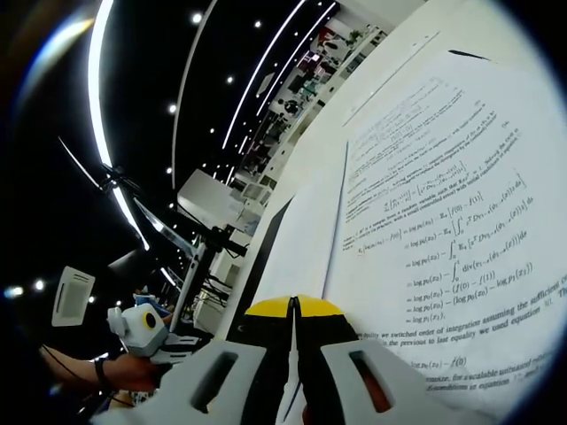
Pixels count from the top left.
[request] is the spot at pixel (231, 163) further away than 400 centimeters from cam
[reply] Yes.
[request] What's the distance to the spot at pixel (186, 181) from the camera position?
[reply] About 434.5 centimeters.
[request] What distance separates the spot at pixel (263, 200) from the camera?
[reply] About 337.8 centimeters.
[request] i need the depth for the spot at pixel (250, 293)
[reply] About 30.2 centimeters.
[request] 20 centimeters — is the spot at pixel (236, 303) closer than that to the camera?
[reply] No.
